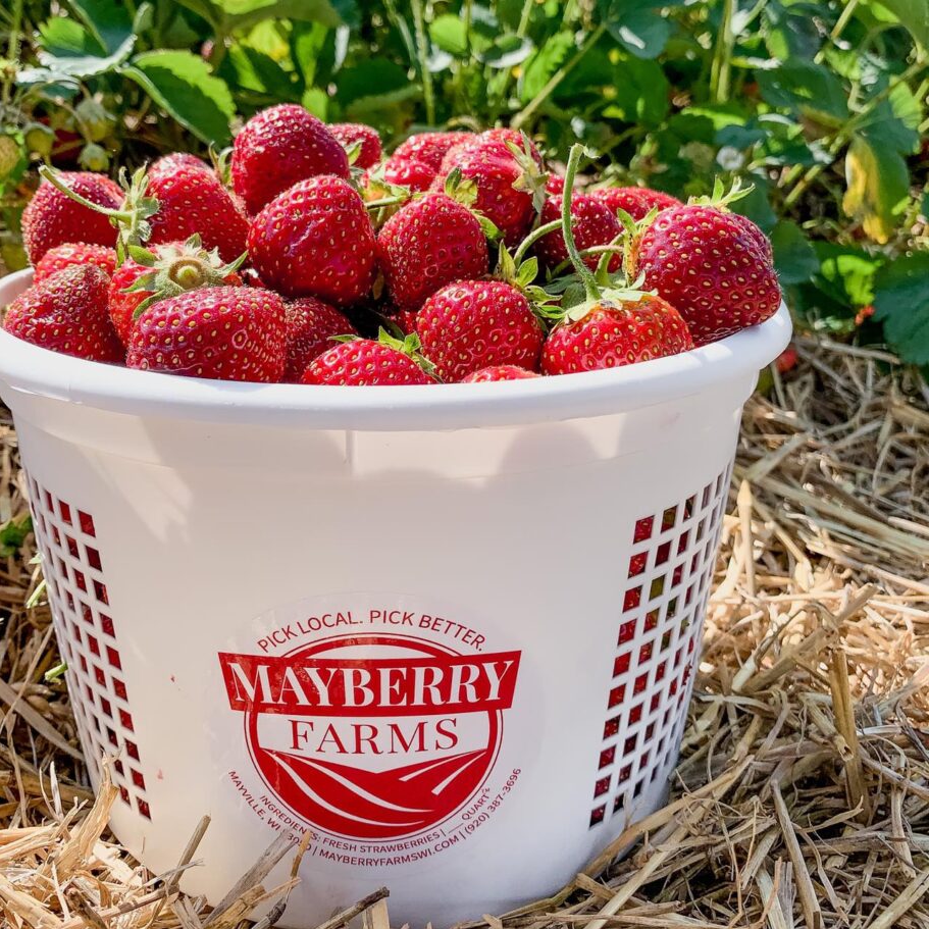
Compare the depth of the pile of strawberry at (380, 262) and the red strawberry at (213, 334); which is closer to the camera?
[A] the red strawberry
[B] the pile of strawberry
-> [A] the red strawberry
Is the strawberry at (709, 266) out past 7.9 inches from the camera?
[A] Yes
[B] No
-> [A] Yes
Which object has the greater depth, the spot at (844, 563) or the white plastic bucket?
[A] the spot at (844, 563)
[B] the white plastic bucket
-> [A] the spot at (844, 563)
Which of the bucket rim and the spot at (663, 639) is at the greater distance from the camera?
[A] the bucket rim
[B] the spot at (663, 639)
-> [B] the spot at (663, 639)
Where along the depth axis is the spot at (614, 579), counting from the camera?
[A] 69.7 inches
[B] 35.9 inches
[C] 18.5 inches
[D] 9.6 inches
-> [C] 18.5 inches
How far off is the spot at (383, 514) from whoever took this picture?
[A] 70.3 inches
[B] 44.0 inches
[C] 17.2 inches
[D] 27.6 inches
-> [C] 17.2 inches
